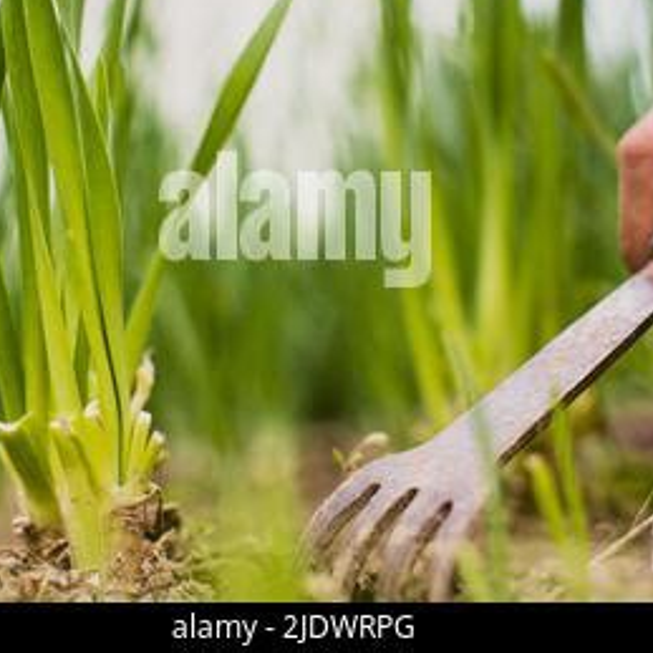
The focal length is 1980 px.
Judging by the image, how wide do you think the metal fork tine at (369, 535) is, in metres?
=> 0.011
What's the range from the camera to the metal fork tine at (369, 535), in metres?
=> 0.641
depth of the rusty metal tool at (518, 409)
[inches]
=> 26.0
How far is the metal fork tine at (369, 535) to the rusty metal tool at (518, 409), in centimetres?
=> 6.7
